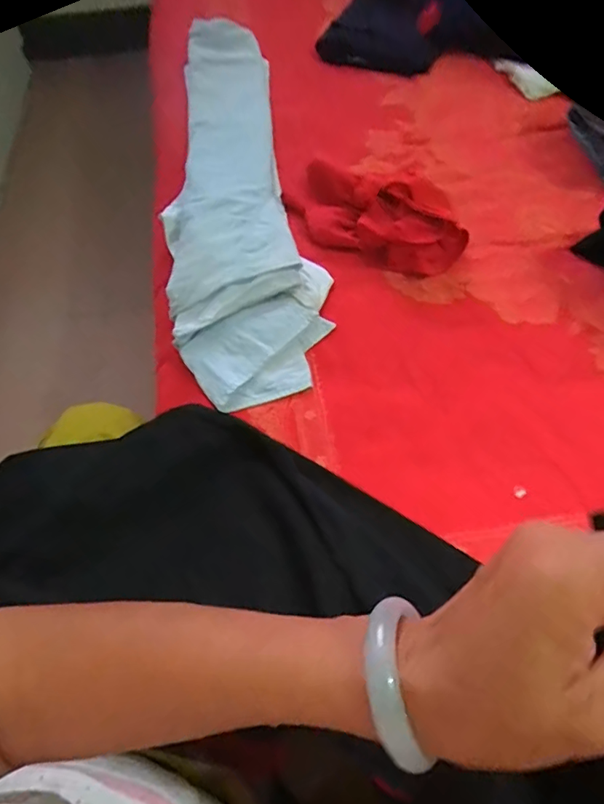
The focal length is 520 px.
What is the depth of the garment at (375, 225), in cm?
60.1
